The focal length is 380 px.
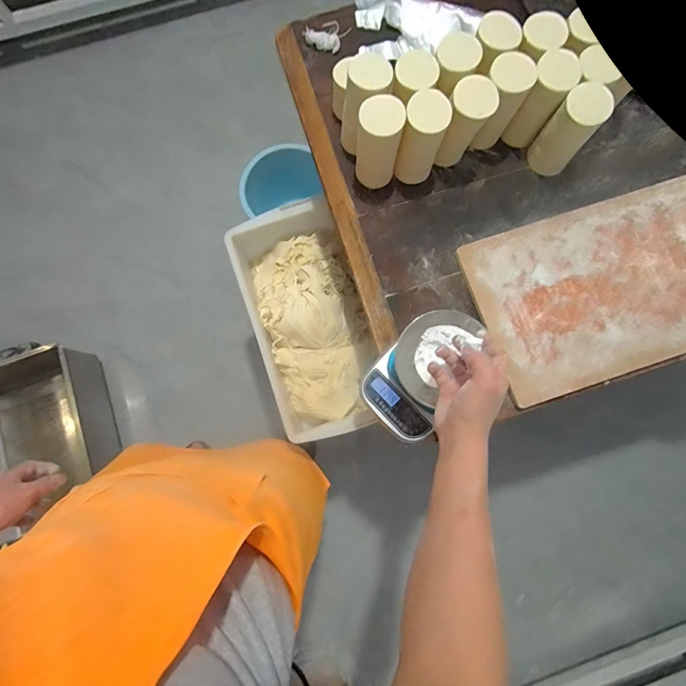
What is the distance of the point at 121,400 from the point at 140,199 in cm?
84.1

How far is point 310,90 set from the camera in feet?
2.46

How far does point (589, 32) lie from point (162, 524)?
90.3cm

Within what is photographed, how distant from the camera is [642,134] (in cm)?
74.3

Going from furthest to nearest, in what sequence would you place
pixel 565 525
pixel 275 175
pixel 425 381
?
pixel 565 525 → pixel 275 175 → pixel 425 381

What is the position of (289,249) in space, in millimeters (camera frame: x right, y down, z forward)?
(-132, -230, 935)

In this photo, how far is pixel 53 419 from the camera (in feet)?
4.34

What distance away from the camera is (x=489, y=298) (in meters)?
0.67

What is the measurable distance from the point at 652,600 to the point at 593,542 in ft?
0.95

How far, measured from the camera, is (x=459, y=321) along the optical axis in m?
0.58

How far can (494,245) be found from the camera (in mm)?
679

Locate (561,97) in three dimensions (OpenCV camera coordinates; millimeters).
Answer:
(353, -395, 613)

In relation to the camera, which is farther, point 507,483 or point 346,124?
point 507,483

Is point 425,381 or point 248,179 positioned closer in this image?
point 425,381

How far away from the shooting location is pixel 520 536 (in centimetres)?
134.3

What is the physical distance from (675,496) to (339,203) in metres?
1.79

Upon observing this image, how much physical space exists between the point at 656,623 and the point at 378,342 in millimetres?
1447

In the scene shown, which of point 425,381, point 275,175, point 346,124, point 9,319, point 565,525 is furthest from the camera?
point 9,319

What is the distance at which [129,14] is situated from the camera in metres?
1.61

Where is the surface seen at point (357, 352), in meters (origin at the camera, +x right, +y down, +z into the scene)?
(0.034, 0.021, 0.874)

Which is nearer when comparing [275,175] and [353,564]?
[275,175]

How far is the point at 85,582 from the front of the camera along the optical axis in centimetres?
26.0

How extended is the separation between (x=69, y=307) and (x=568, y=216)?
171.6cm
